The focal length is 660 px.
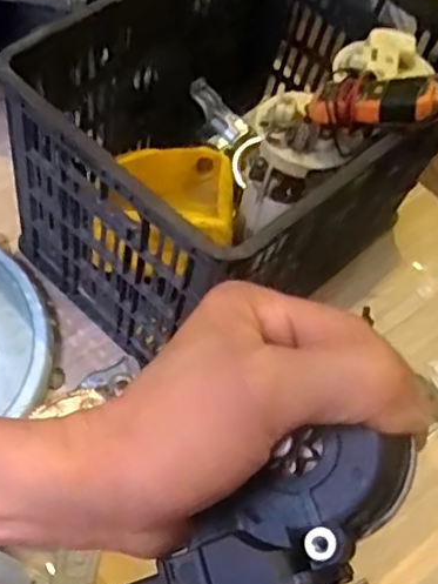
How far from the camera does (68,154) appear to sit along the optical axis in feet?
2.264

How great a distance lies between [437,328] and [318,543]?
2.629 ft

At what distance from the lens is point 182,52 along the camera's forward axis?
0.947 metres

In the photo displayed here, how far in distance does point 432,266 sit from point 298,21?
38.0 centimetres

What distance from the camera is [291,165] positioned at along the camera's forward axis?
2.571ft

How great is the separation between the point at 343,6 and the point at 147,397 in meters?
0.858

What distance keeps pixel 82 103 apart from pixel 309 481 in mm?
714

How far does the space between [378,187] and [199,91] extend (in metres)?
0.295

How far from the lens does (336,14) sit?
0.979 m

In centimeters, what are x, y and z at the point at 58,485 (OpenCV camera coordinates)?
(-5.2, 6.3, 20.3)

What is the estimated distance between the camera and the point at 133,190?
0.668m

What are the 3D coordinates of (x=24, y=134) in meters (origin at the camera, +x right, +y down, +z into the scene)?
(-0.210, -0.163, 0.730)

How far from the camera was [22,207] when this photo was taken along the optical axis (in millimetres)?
844

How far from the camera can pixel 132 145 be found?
3.188 ft

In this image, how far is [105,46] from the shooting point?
824mm

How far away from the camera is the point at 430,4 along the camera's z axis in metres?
0.904

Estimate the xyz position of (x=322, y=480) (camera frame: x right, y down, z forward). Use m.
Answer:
(0.032, 0.059, 0.207)
